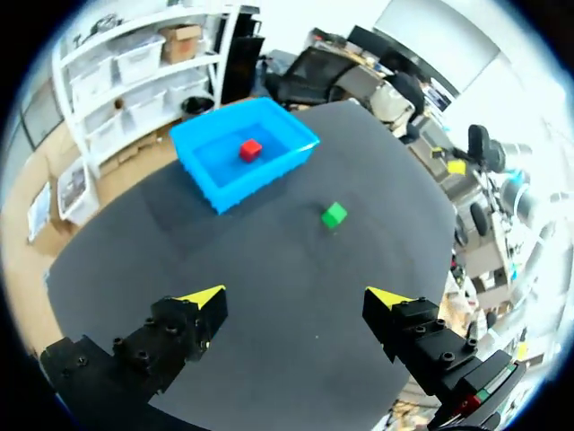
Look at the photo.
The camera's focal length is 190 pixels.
[request] How much farther into the scene does point column 373, row 132 lie than point column 339, row 235? Reply in plain English.
[reply] Close to 0.251 metres.
[request] Depth difference? point column 255, row 166 vs. point column 371, row 311. Reply in plain English.
[reply] Looks like 0.255 metres.
[request] Please tell me the depth of point column 276, row 316 as seen from the camera. Reply in plain English.
[reply] Depth: 0.249 metres.
[request] Let me check the distance from point column 339, row 235 to point column 211, row 224. Reply in plain English.
[reply] ~0.227 metres
[request] Less than 0.13 metres from the camera: is that where point column 267, row 243 is?
[reply] no
[request] Where along the depth axis is point column 211, row 224, counting from the camera? Reply in plain English.
[reply] Approximately 0.275 metres.
[request] How much distance lies between point column 276, row 316 and point column 371, row 311, point to point? Reply in plain English.
[reply] Best guess: 0.191 metres.
